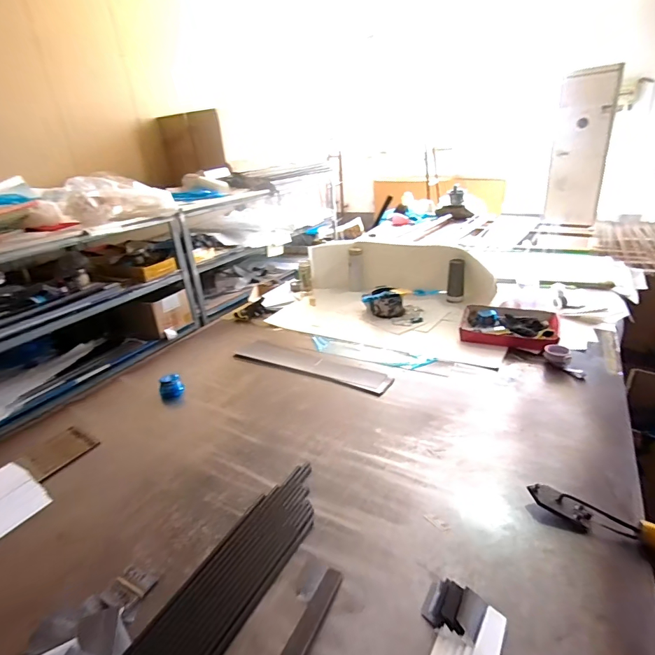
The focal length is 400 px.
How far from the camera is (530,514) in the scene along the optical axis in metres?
0.75

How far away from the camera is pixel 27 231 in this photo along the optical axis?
181.0 cm

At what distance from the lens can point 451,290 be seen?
67.31 inches

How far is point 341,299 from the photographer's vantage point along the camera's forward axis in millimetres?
1829

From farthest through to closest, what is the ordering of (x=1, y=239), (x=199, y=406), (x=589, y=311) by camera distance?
1. (x=1, y=239)
2. (x=589, y=311)
3. (x=199, y=406)

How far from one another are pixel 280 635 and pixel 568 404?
857 mm

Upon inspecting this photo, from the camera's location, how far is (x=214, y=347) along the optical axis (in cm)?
147.6

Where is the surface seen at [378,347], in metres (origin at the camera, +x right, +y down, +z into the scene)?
(0.179, 0.070, 1.395)

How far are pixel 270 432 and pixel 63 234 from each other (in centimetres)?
147.9

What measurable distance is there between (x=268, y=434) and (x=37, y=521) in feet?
1.68

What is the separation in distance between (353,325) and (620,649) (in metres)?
1.14

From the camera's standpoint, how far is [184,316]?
93.50 inches

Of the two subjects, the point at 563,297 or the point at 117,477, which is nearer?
the point at 117,477

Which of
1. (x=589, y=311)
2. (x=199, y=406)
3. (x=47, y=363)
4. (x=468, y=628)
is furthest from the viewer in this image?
(x=47, y=363)

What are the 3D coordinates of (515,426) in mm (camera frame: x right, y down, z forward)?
(461, 243, 971)

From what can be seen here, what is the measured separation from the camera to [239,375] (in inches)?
50.84

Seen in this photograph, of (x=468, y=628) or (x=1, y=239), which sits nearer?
(x=468, y=628)

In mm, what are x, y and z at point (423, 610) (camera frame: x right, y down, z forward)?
(150, 446, 624)

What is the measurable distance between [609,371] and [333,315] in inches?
37.86

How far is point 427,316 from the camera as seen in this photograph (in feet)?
5.17

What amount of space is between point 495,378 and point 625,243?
5.457 feet

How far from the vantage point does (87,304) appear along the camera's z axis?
1.93 metres

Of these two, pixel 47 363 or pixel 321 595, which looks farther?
pixel 47 363
